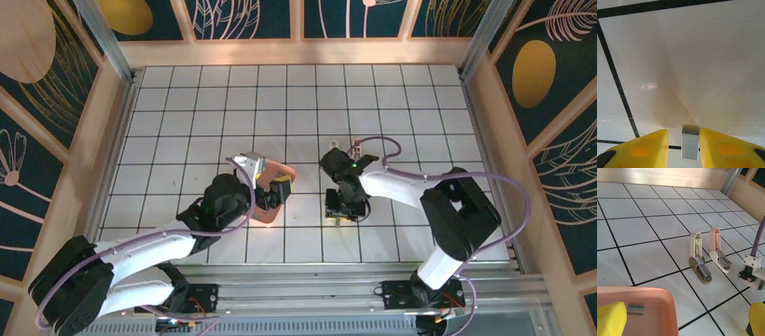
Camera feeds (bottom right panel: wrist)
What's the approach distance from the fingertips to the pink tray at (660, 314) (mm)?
99 mm.
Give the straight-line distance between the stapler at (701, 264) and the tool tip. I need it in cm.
22.5 cm.
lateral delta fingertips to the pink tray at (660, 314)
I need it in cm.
4.2 cm to the left.
